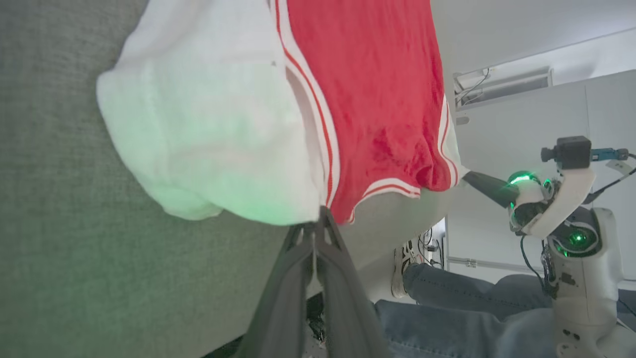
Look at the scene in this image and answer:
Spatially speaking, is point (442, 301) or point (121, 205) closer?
point (121, 205)

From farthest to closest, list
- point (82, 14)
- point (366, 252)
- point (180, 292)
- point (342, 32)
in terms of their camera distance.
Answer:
point (366, 252)
point (342, 32)
point (180, 292)
point (82, 14)

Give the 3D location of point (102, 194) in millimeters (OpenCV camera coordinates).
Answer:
(-85, 2, 94)

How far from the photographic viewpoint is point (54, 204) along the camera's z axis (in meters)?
0.083

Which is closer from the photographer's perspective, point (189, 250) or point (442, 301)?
point (189, 250)

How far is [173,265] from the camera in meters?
0.119

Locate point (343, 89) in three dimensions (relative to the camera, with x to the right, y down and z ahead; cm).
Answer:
(2.2, -8.2, 19.9)

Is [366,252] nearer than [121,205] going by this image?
No

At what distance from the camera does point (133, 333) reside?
0.107 meters

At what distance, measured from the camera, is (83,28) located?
0.273ft

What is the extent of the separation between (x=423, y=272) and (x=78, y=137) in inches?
44.67

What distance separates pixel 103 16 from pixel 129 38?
11 mm

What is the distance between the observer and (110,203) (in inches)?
3.79

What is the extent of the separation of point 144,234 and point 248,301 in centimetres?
7.8

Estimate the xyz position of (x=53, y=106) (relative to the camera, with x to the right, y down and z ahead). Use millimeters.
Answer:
(-92, -29, 79)

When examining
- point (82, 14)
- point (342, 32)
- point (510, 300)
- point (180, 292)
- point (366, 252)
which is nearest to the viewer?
point (82, 14)

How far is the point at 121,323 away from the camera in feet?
0.340

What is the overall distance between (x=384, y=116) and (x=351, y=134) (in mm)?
65

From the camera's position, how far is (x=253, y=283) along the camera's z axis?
156 mm

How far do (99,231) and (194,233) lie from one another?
0.040 m

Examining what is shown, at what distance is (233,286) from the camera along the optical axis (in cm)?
14.5

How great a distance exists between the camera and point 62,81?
0.264 ft
